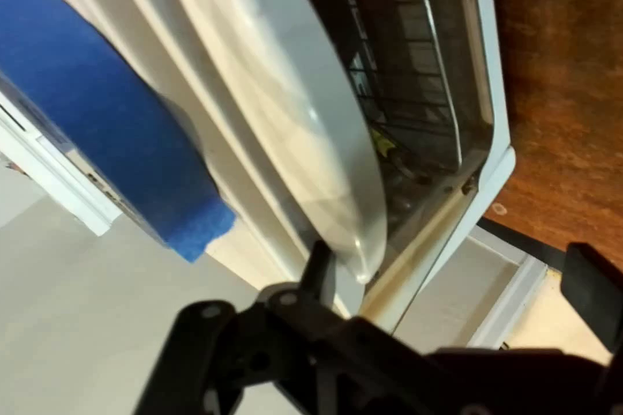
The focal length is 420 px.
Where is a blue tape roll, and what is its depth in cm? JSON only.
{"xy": [66, 76], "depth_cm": 11.7}
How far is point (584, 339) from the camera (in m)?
1.640
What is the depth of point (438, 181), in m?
0.273
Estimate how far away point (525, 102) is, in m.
0.293
